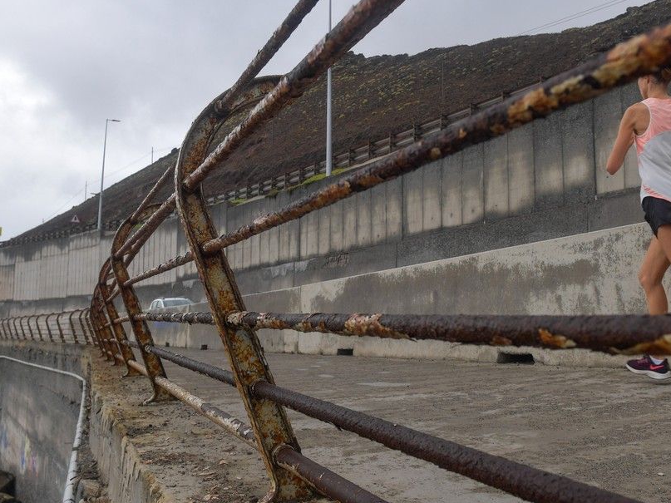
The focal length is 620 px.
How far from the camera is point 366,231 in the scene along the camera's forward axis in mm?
13315

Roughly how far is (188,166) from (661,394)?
2.94 meters

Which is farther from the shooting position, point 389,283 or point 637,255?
point 389,283

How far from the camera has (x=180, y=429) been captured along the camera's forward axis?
308cm

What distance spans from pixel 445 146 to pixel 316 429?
2.40 metres

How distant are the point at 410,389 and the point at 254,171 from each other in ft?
149

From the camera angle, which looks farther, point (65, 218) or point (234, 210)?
point (65, 218)

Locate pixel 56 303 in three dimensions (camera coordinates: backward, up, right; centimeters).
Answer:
(-3589, -288, -1567)

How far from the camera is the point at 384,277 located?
29.0ft

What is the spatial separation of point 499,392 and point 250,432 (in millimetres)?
2517

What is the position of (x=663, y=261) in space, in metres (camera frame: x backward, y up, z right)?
(-3.26, -0.05, 1.80)

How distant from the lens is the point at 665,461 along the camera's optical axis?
2089mm

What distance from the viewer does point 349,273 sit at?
13744 millimetres

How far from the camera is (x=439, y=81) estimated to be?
4862cm

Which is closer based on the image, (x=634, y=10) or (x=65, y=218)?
(x=634, y=10)

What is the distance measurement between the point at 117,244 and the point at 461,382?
2.72 meters

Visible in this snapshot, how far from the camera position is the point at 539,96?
2.42 feet

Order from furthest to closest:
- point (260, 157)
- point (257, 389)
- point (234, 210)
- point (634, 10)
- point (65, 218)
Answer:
point (65, 218) → point (260, 157) → point (634, 10) → point (234, 210) → point (257, 389)

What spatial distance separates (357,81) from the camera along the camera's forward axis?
6165 centimetres

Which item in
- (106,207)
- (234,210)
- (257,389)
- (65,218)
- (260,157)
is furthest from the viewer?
(65,218)

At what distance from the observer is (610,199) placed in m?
8.81

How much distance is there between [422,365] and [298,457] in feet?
17.0

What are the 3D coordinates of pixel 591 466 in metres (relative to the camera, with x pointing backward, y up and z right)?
(-2.06, -0.74, 0.87)
